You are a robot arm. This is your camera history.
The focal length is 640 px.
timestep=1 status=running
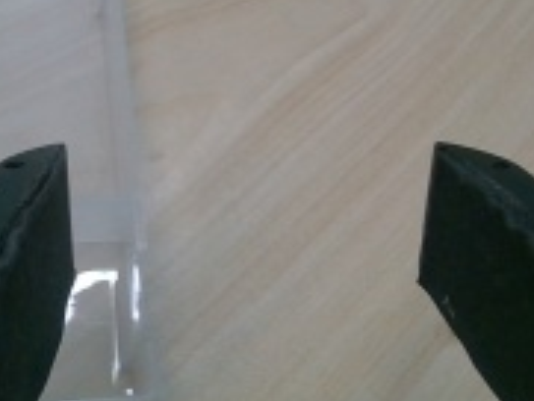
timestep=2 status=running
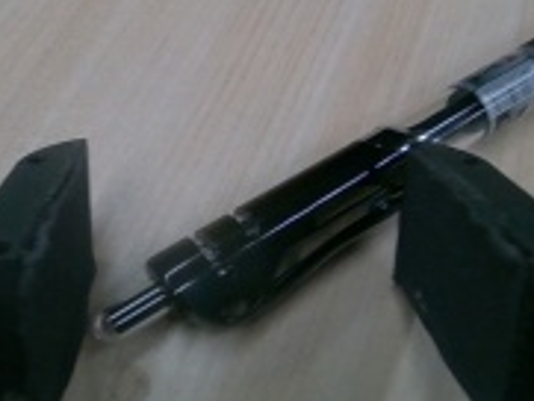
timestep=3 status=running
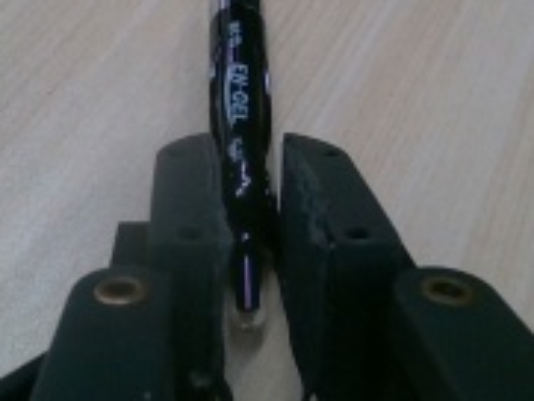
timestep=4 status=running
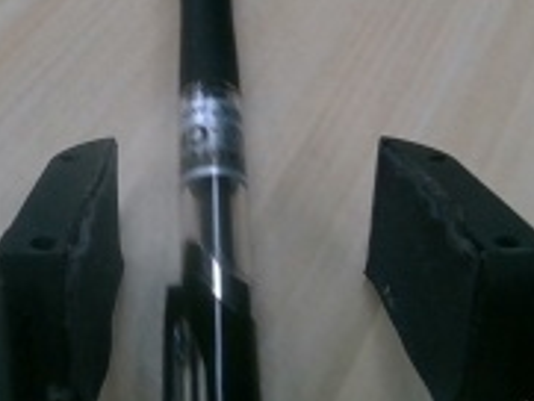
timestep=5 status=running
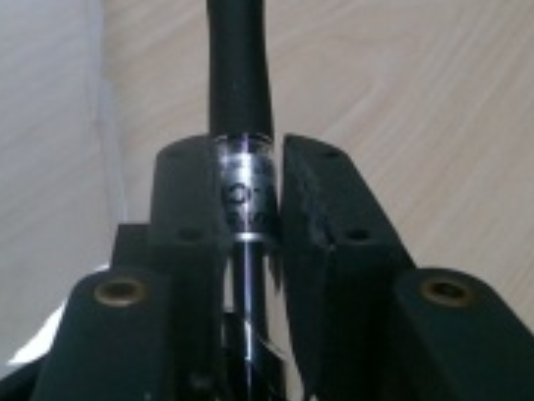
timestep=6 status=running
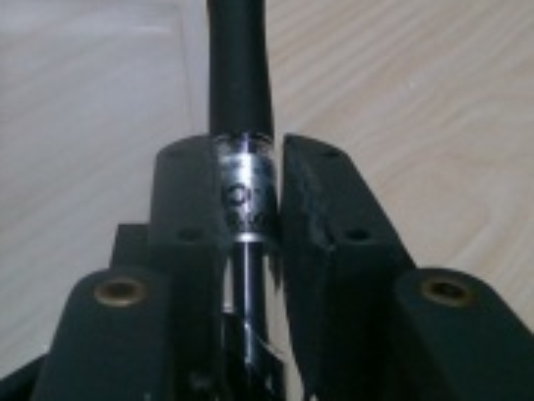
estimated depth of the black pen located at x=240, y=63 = 11 cm
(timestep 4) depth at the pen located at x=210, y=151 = 11 cm
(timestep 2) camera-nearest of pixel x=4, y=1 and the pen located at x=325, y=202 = the pen located at x=325, y=202
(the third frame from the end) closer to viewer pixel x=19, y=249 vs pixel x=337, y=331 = pixel x=19, y=249
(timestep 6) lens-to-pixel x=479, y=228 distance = 21 cm
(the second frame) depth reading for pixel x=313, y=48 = 14 cm
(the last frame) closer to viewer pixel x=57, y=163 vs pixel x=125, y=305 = pixel x=125, y=305
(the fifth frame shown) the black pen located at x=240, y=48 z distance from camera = 12 cm
